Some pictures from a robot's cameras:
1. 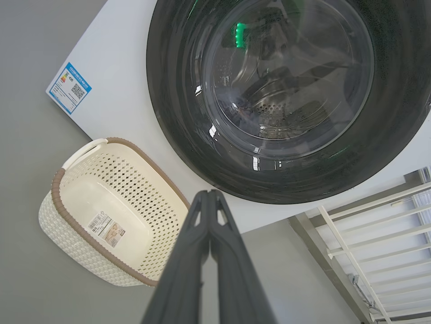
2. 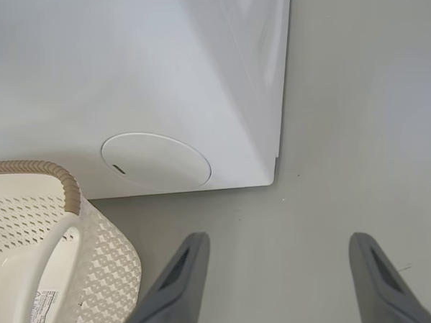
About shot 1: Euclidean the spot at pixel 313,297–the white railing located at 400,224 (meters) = 0.75
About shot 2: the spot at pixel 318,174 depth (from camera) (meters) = 0.38
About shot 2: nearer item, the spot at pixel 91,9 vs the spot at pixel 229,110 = spot at pixel 91,9
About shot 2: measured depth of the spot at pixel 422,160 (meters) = 0.35
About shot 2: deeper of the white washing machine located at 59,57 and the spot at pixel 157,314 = white washing machine located at 59,57
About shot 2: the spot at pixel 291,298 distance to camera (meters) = 0.32
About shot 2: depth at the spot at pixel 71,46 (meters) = 0.25
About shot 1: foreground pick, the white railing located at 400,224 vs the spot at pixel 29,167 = spot at pixel 29,167
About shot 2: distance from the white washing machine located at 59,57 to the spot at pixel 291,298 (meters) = 0.27
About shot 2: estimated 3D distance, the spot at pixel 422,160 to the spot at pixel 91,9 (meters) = 0.33
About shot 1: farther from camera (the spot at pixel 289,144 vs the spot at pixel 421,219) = spot at pixel 421,219
